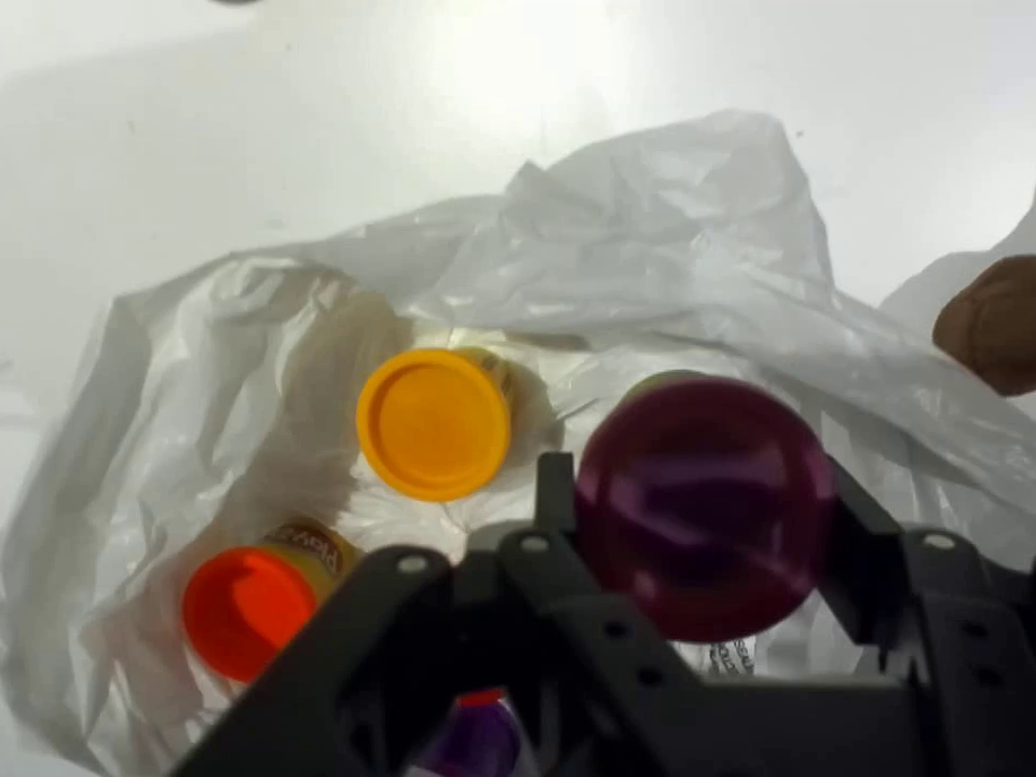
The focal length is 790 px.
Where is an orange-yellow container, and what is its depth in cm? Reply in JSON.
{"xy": [433, 419], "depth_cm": 25.8}
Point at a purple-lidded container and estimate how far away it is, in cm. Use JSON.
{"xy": [706, 473], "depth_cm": 15.2}
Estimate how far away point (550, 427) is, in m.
0.305
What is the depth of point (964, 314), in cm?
24.3
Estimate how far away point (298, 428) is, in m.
0.311
